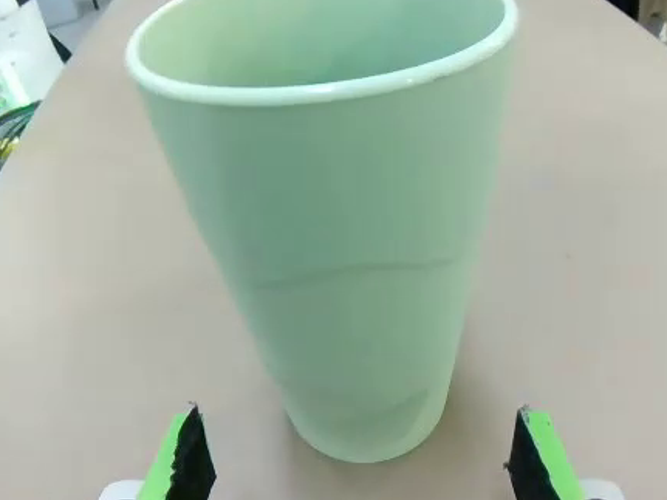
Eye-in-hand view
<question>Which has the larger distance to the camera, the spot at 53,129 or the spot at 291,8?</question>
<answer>The spot at 53,129</answer>
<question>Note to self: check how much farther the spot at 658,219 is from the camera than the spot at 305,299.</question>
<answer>15.1 centimetres</answer>
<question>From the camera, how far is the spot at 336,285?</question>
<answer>12.3 centimetres</answer>
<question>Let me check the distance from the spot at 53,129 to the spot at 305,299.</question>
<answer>40.3 centimetres</answer>
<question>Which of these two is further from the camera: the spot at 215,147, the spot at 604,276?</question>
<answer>The spot at 604,276</answer>
